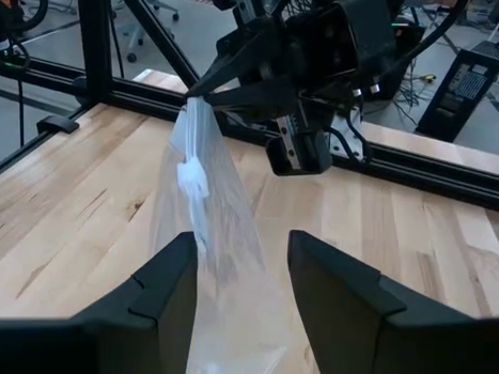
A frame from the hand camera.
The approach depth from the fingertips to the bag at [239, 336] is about 5.7 in.
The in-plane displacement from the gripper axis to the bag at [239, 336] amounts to 0.7 in to the right and 6.7 in down.
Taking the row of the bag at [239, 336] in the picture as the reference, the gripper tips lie above it.
